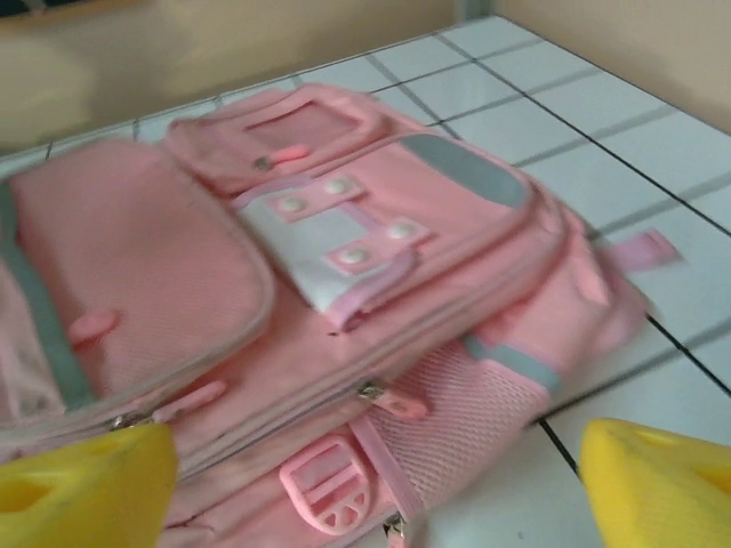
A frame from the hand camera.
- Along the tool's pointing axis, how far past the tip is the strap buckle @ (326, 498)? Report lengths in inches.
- 2.4 in
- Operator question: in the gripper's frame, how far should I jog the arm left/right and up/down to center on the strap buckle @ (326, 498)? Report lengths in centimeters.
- Left 1.9 cm; down 9.7 cm
